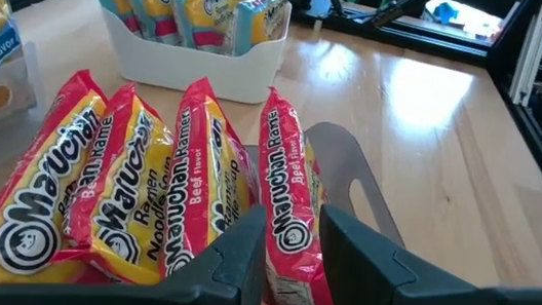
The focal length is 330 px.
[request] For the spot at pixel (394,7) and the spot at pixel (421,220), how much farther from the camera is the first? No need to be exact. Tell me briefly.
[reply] My estimate is 26 centimeters.
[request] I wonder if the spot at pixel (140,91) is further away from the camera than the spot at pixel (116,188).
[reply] yes
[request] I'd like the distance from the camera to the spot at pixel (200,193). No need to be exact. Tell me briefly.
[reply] 15 centimeters or so.
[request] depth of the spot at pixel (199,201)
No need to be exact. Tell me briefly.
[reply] Looks like 15 centimeters.
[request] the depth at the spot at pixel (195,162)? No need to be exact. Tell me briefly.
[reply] Roughly 17 centimeters.
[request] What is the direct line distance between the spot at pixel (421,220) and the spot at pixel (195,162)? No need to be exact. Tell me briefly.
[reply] Close to 23 centimeters.
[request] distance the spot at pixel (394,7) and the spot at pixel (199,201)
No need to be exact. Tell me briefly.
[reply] Estimated: 54 centimeters.
